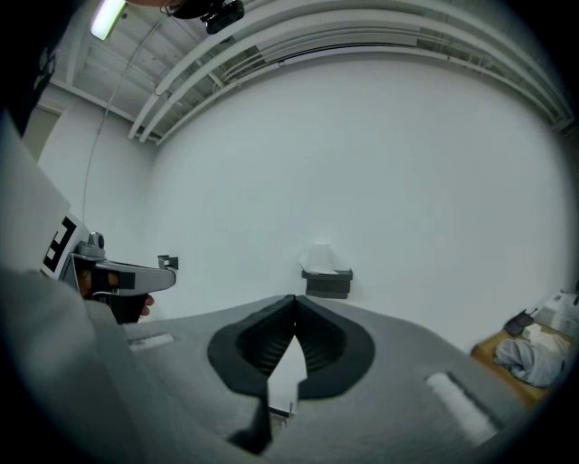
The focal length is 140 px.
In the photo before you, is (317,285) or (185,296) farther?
(185,296)

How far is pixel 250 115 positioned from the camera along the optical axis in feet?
2.424

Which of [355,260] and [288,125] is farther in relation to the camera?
[288,125]

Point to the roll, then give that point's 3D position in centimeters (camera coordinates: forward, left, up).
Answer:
(318,256), at (47.6, -9.8, -9.8)

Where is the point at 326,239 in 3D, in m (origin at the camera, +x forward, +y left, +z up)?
(0.515, -0.134, -0.040)

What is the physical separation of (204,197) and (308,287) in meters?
0.820

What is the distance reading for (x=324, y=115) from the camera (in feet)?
1.848

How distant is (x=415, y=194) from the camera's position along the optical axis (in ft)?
1.342

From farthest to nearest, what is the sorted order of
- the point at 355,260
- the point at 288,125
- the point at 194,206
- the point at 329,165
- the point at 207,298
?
the point at 194,206, the point at 207,298, the point at 288,125, the point at 329,165, the point at 355,260

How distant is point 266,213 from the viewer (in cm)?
61.4

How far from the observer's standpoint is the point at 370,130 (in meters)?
0.483

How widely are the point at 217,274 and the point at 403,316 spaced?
2.969 feet

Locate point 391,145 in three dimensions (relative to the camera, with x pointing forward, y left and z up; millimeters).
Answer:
(450, -425, 356)

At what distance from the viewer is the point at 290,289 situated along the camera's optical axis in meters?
0.545

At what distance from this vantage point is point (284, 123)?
635mm

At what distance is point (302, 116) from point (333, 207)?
530mm

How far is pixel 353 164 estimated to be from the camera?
0.502 metres

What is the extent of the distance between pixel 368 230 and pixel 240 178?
0.670 meters
